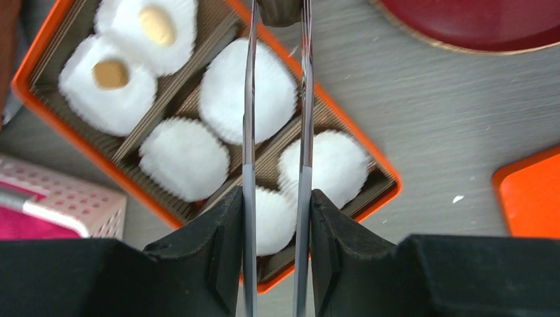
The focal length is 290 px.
(1) Is the red plate at x=506, y=26 to be moved right or left in the image to line up with the gripper, which stays still?
Solution: left
(2) With the orange lid at x=525, y=181 as the reference, is the orange box at x=282, y=270 to its left or right in the image?
Solution: left
(3) Should the red plate at x=506, y=26 go down or up in the frame in order to reach the orange lid at x=525, y=181?
Solution: down
